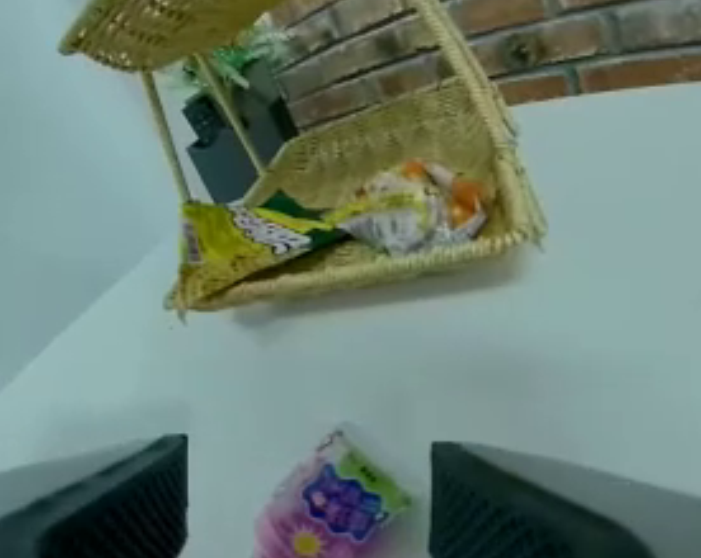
**Is a small pink packet in the frame? Return a boolean.**
true

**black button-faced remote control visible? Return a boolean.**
false

**Tell me the distance between the camera and the spot at (217,178). Answer in a sentence.**
That's 532 millimetres.

**Where in the image do you see any basket, and how far from the camera (in millimetres)?**
(331,135), 385 millimetres

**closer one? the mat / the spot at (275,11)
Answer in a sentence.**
I'd need a view that shows the mat, and this one doesn't.

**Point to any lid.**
I don't see any lid in this image.

